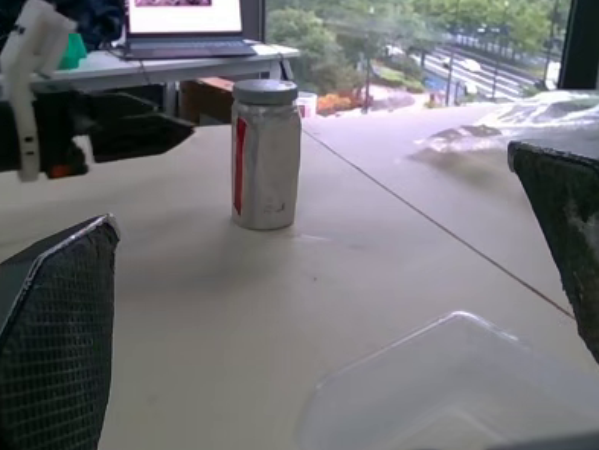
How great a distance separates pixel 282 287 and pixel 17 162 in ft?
0.62

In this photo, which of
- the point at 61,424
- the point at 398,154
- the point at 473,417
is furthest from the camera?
the point at 398,154

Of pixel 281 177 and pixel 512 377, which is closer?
pixel 512 377

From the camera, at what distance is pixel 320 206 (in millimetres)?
524

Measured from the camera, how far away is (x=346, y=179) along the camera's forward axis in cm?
58.8

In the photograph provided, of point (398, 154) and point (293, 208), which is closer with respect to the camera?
point (293, 208)

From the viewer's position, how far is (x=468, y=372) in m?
0.32

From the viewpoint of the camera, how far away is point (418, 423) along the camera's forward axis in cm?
28.6

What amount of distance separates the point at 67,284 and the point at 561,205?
0.232 ft

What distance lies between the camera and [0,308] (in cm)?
6.9

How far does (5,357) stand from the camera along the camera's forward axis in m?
0.07

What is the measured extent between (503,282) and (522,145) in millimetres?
338

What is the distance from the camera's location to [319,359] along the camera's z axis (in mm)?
321

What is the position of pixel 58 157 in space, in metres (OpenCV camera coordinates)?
(-0.158, -0.044, 0.385)

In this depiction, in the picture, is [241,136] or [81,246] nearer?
[81,246]

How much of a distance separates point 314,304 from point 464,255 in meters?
0.14

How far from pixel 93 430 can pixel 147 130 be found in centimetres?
35.6

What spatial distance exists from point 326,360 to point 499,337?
0.344ft

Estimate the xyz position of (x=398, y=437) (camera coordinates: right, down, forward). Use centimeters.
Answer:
(4.4, 9.3, 27.7)

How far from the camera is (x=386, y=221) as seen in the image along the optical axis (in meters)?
0.50

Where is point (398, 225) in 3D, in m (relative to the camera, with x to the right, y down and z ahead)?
(0.080, -0.001, 0.500)

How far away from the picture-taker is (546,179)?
9.4 cm

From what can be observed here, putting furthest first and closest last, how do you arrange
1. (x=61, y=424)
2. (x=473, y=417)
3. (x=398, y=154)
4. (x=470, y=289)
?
(x=398, y=154), (x=470, y=289), (x=473, y=417), (x=61, y=424)
